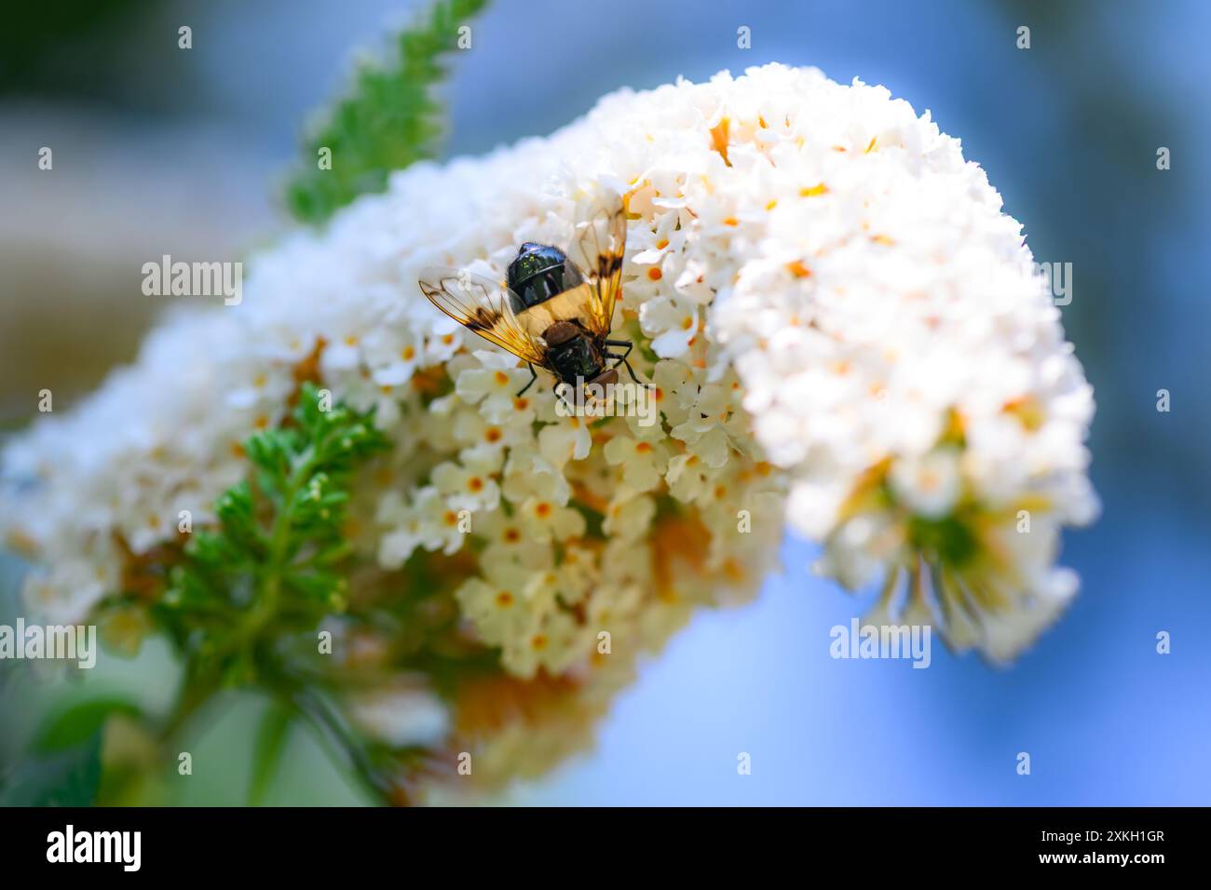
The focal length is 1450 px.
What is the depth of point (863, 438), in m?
0.114
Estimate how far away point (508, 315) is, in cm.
14.6
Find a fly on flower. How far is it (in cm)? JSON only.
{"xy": [549, 303], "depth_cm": 14.4}
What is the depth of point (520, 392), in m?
0.147
